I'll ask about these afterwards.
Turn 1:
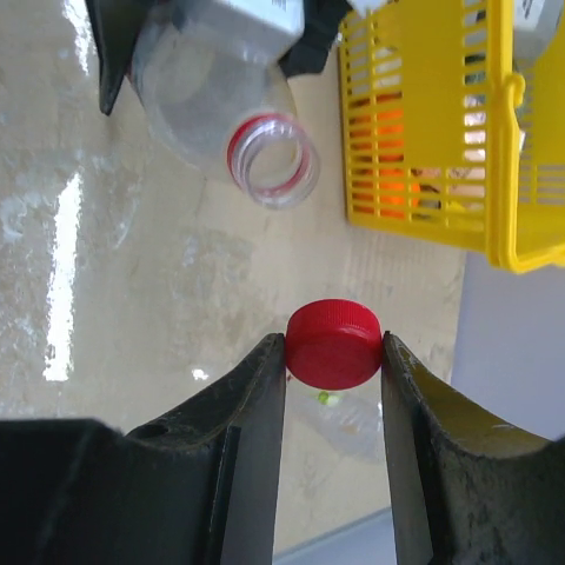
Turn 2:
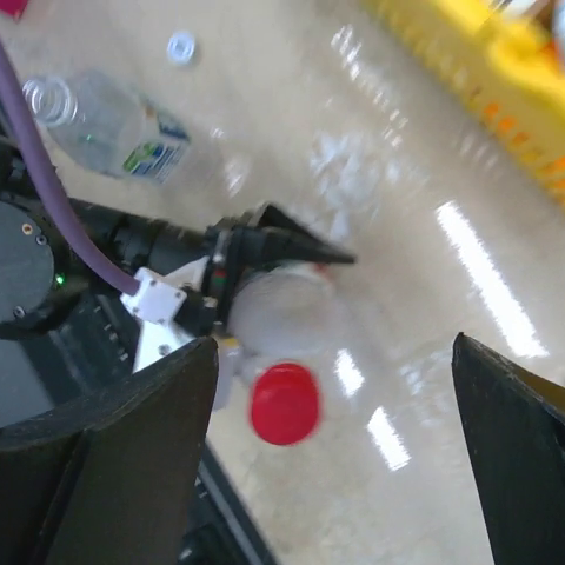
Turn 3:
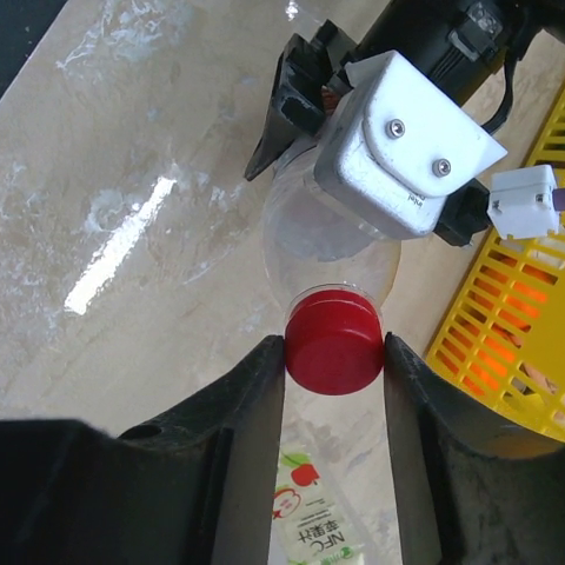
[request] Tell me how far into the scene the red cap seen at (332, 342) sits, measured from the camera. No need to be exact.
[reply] The depth is 14 centimeters.
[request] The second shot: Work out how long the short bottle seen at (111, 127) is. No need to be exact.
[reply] 12 centimeters or so.
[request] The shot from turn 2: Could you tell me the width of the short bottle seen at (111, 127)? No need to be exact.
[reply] 6 centimeters
